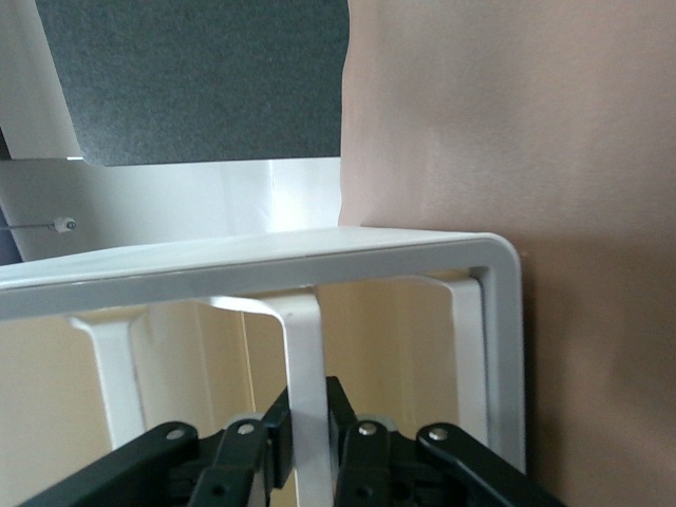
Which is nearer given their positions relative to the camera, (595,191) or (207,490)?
(207,490)

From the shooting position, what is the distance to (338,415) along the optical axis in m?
0.134

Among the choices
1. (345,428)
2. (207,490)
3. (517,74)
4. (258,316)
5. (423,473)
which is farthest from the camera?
(258,316)

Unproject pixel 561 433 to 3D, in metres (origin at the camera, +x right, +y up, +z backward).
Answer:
(0.085, -0.068, -0.157)

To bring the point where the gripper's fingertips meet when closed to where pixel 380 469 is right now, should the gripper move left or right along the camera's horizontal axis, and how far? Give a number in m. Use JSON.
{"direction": "right", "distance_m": 0.019}

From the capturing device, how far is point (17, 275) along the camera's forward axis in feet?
0.537

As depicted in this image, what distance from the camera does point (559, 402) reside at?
157 millimetres

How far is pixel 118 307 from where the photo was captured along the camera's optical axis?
0.142m

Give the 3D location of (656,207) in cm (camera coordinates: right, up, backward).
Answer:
(8.5, 1.4, -11.0)

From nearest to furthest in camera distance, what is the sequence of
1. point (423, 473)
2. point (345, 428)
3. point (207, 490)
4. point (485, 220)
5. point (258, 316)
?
point (207, 490), point (423, 473), point (345, 428), point (485, 220), point (258, 316)

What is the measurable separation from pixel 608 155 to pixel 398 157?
21.5 cm

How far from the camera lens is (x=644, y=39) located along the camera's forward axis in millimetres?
110

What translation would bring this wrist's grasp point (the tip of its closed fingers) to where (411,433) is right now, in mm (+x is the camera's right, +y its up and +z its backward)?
(55, -51, -98)

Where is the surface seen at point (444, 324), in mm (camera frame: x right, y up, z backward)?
(46, -30, -183)

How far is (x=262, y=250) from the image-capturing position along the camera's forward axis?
158mm

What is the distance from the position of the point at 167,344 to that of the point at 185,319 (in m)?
0.026

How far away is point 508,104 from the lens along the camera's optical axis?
0.572 ft

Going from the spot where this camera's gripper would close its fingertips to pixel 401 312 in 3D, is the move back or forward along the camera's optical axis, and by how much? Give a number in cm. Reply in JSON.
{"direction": "forward", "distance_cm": 8.8}

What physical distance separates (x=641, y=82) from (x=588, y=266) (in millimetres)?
57

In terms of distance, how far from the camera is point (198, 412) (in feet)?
0.740

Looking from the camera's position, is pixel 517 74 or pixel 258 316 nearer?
pixel 517 74

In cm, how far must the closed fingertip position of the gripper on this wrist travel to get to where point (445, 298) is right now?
7.2

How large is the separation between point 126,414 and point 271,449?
2.29 inches

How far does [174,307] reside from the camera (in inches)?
7.57

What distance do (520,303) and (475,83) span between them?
0.110m

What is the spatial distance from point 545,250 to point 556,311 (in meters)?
0.023
